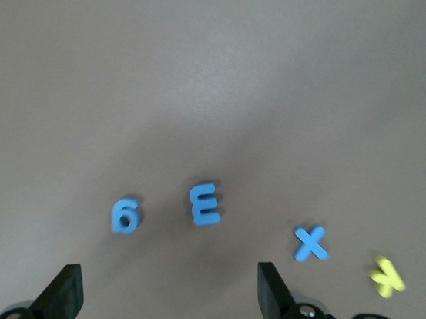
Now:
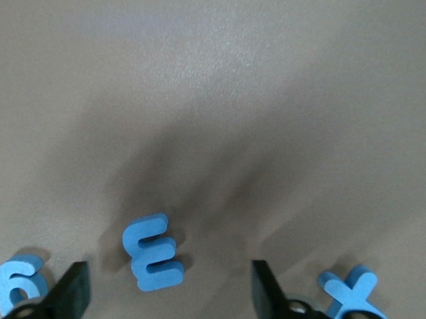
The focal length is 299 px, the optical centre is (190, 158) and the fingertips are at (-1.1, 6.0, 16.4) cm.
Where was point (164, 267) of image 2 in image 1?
[210, 212]
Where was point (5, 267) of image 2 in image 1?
[119, 203]
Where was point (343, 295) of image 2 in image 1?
[305, 237]
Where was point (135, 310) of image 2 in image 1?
[190, 236]
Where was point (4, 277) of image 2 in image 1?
[118, 209]
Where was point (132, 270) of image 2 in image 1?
[192, 212]
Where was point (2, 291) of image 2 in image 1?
[116, 217]
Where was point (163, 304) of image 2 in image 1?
[206, 233]
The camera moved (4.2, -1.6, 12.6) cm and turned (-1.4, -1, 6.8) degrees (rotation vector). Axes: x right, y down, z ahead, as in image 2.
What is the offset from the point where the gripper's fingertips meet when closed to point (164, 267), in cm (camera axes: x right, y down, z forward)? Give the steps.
Same point in image 1: (210, 212)
Lens distortion: small
Corrected for the turn = (210, 212) rotated by (1.4, 1, -6.8) degrees = (221, 202)
Shift in y = 202 - 267 = -65 px
Pixels from centre = 202 - 158 = 44 px
Depth = (focal length * move down - pixels from centre * move ahead) / shift = (299 * (-1.6) - 44 * 12.6) / (-65) = (-478.4 - 554.4) / (-65) = -1032.8 / (-65) = 15.9 cm
Right of the camera = (x - centre x) * depth / focal length = (164 - 190) * 15.9 / 299 = -1.4 cm
Down from the camera = (y - centre y) * depth / focal length = (267 - 158) * 15.9 / 299 = 5.8 cm
Offset = (right, down, depth) - fingertips = (-1.4, 5.8, 15.9) - (-1.1, 6.0, 16.4) = (-0.3, -0.2, -0.5) cm
Is that point where the fingertips would close? yes
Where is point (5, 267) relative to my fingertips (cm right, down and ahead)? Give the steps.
Same point in image 1: (119, 203)
Lens distortion: small
Corrected for the turn = (119, 203) rotated by (1.4, 1, -6.8) degrees = (130, 203)
Shift in x = 130 - 5 = 125 px
Pixels from centre = 130 - 190 = -60 px
Depth = (focal length * move right - pixels from centre * move ahead) / shift = (299 * 4.2 - (-60) * 12.6) / 125 = (1255.8 - (-756)) / 125 = 2011.8 / 125 = 16.1 cm
Right of the camera ≈ -10.1 cm
Down from the camera ≈ 6.0 cm
Offset = (right, down, depth) - fingertips = (-10.1, 6.0, 16.1) - (-1.1, 6.0, 16.4) = (-9.0, 0.0, -0.3) cm
Is that point where the fingertips would close? no
